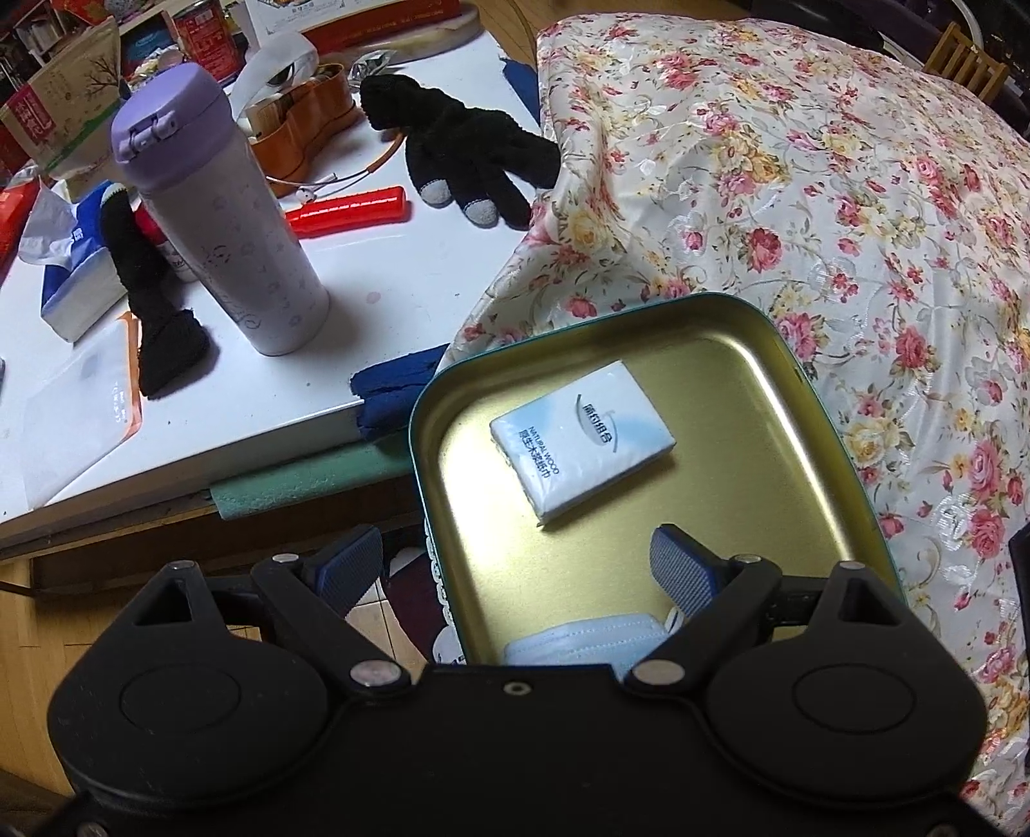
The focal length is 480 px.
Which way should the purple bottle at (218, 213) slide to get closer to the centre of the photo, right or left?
right
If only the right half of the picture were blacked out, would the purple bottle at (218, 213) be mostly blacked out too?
no
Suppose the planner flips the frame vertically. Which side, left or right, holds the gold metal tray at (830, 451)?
right
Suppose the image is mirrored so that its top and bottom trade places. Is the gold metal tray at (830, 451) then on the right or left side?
right
